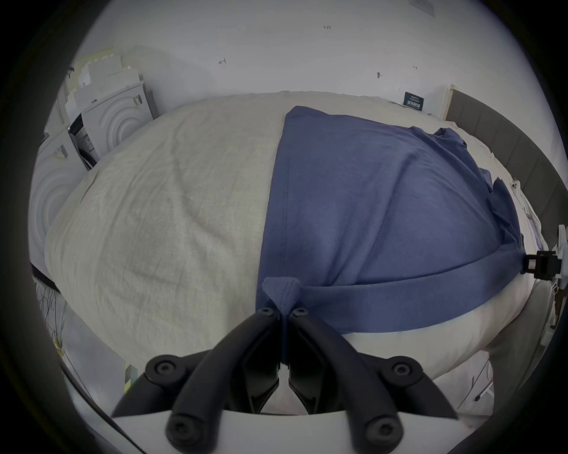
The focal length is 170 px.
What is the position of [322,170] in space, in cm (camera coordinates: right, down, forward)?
(4.8, -7.2, 20.2)

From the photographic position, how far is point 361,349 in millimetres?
93

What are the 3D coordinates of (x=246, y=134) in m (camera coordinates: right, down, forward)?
(-0.076, -0.185, 0.294)

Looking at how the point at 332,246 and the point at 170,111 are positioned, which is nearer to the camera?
the point at 332,246

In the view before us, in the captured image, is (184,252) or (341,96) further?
(341,96)

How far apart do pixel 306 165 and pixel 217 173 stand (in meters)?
0.12

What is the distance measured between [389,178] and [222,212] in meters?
0.21

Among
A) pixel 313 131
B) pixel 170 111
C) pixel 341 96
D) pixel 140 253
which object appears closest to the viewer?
pixel 140 253

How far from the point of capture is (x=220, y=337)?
0.10m

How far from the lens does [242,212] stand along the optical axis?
0.17 m

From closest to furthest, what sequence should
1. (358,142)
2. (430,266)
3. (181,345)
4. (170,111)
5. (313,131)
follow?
(181,345), (430,266), (358,142), (313,131), (170,111)

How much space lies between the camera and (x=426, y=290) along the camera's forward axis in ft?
0.35

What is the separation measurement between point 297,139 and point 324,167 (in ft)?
0.30

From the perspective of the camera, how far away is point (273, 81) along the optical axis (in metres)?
0.77

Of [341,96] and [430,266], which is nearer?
[430,266]

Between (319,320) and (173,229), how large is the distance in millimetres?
170

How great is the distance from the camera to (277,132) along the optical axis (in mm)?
290

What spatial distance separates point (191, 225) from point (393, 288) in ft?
0.66

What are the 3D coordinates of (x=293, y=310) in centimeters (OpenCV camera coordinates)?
(0.5, 5.1, 9.5)

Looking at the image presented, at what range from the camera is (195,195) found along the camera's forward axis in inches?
7.48

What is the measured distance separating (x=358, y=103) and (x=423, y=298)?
0.72 m

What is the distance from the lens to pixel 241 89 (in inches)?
31.81

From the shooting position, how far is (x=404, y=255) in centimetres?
13.0
